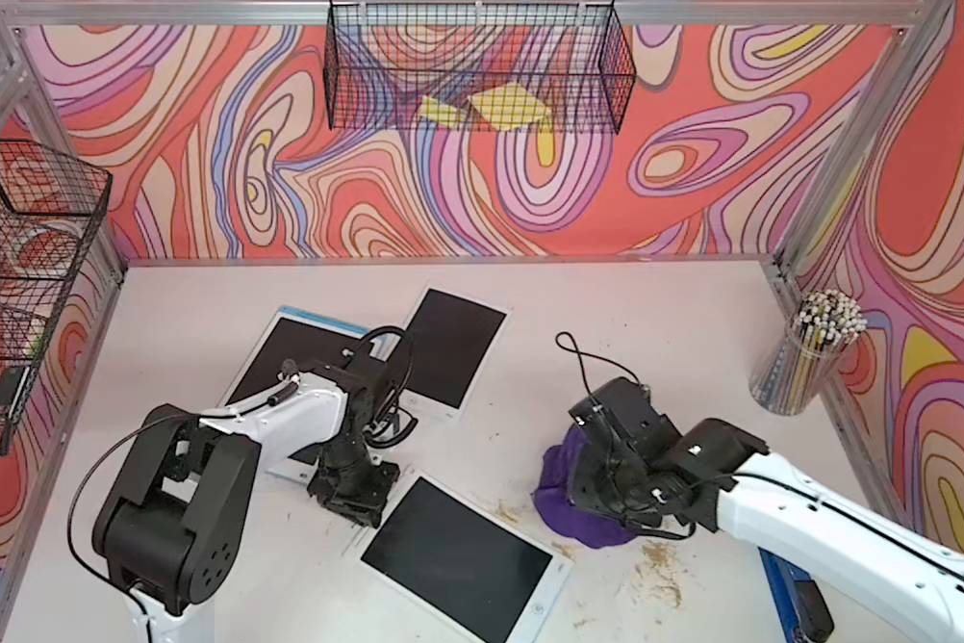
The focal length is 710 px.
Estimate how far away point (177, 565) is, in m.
0.503
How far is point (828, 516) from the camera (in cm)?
50.8
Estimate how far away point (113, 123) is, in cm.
106.1
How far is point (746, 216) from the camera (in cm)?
120.9
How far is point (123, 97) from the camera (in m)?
1.022
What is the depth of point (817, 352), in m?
0.926
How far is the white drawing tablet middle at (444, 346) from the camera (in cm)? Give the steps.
Opposite edges: (405, 326), (482, 365)
True size ≈ 13.9 cm
Size in the image = sqrt((482 - 405)^2 + (365 - 326)^2) = 86 px
Distance from the camera = focal length * true size / size in the image = 710 * 13.9 / 86 = 114.8 cm
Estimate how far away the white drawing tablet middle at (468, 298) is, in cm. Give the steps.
Opposite edges: (427, 284), (510, 311)
True size ≈ 14.4 cm
Size in the image = sqrt((510 - 427)^2 + (311 - 284)^2) = 87 px
Distance from the camera = focal length * true size / size in the image = 710 * 14.4 / 87 = 117.5 cm
